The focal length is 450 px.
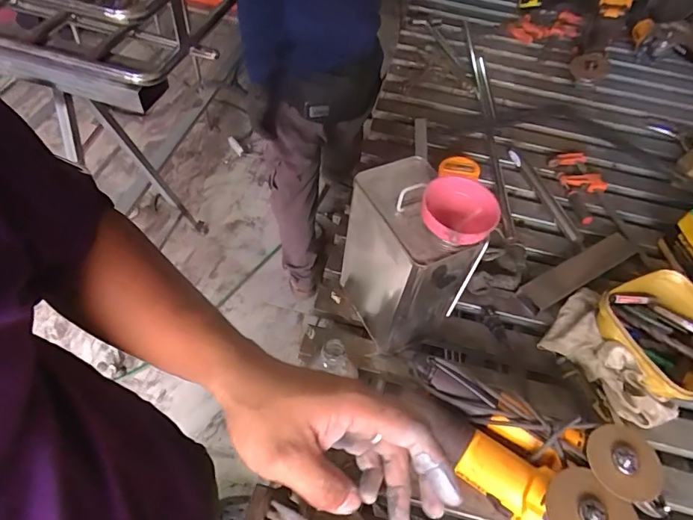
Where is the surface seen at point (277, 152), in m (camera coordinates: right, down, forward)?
(-0.207, -0.323, 1.363)

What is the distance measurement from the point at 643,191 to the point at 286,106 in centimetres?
86.5

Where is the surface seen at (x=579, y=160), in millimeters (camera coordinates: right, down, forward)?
(486, -207, 946)

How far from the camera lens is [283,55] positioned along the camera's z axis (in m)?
1.05

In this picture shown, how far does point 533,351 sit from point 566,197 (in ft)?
1.16

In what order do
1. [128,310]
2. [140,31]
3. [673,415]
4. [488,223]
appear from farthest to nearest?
1. [140,31]
2. [673,415]
3. [488,223]
4. [128,310]

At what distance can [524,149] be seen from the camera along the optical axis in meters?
0.97

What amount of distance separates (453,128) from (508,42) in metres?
0.45

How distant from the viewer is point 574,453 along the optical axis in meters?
0.53

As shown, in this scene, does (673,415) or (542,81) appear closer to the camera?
(673,415)

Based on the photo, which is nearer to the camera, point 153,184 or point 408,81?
point 408,81

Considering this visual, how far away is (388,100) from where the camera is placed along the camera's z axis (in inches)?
41.84

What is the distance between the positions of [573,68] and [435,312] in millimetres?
786

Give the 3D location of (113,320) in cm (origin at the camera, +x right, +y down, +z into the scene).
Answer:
(-18.8, 4.9, 36.8)

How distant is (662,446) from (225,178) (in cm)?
178.9

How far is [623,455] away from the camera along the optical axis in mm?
518

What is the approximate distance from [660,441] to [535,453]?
9.25 inches

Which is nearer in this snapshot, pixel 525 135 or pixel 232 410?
pixel 232 410

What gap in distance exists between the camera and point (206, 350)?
1.089ft

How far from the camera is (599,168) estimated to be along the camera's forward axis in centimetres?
94.7

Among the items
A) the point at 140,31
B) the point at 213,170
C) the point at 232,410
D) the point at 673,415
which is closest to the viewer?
the point at 232,410

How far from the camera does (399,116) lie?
1.00 metres

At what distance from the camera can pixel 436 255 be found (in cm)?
50.4
